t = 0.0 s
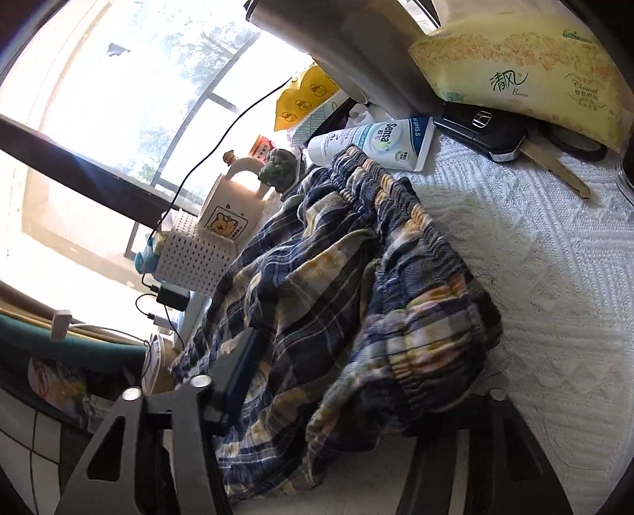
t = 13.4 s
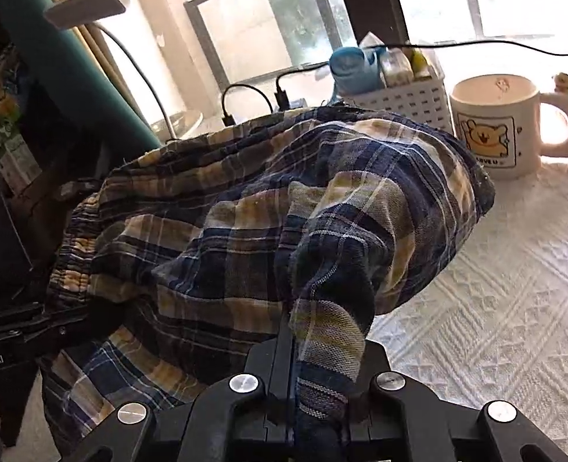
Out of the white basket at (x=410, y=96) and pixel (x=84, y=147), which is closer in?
That's the white basket at (x=410, y=96).
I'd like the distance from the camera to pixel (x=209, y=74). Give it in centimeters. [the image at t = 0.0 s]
Close to 120.1cm.
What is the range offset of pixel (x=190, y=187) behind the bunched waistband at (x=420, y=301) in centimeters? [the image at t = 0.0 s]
The gap is 162.6cm.
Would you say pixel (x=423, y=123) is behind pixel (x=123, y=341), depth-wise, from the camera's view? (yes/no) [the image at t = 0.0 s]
No.
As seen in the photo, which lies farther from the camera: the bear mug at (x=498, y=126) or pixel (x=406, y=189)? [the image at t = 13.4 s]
Farther: the bear mug at (x=498, y=126)
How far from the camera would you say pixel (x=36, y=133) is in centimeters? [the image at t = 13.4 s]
It's 49.4cm away.
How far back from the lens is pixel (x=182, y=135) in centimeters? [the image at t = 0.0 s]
141.6cm, roughly.
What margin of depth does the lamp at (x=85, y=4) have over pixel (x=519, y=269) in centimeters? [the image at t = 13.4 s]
My estimate is 7.0cm.
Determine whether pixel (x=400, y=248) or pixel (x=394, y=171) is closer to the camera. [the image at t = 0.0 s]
Pretty sure it's pixel (x=400, y=248).
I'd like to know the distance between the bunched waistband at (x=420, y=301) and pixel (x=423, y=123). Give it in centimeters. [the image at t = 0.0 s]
roughly 14.5cm
